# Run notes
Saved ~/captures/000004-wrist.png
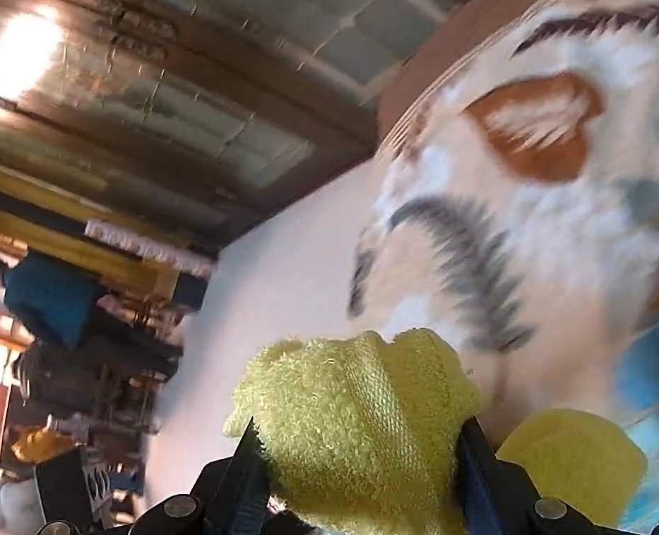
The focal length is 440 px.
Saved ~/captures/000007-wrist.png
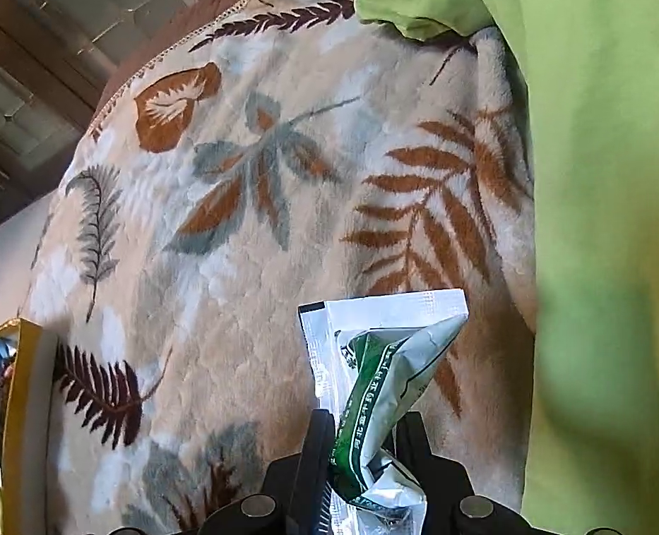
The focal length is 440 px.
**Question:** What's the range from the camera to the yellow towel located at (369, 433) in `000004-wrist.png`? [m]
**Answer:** approximately 0.098 m

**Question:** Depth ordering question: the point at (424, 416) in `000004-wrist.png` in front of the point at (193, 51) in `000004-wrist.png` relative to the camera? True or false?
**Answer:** true

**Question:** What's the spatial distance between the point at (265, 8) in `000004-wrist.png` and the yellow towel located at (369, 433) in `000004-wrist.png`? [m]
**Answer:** approximately 1.166 m

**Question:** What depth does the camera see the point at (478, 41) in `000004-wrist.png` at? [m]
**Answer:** approximately 0.421 m

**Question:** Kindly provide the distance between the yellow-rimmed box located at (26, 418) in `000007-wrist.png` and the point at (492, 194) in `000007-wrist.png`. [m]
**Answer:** approximately 0.382 m

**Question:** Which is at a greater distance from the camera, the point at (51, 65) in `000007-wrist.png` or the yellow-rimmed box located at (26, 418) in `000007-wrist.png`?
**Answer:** the point at (51, 65) in `000007-wrist.png`

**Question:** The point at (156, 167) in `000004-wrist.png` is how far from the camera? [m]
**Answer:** approximately 1.954 m

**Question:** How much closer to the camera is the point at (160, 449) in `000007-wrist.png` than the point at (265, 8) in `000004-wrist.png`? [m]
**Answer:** 0.748 m

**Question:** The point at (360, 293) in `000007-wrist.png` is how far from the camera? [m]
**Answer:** approximately 0.227 m

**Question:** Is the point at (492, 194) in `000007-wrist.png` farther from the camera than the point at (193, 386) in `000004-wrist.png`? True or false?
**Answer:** false

